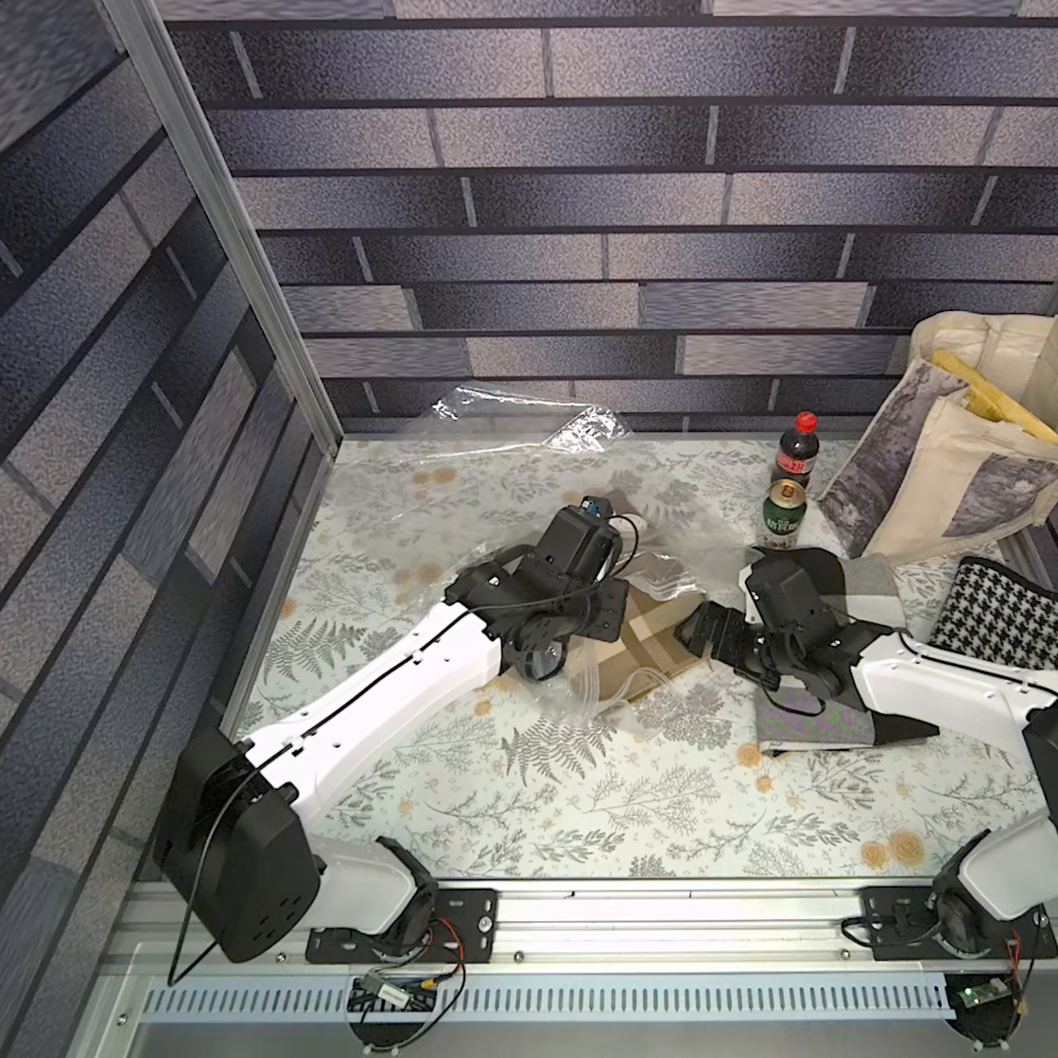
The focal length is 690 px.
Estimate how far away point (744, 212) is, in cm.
96.8
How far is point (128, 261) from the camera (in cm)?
76.4
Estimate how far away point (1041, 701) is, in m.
0.490
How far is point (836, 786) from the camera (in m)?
0.853
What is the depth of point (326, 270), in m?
1.020
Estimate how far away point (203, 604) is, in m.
0.912
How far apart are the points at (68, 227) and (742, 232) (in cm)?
79.1
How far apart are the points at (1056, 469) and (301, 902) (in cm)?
93.1
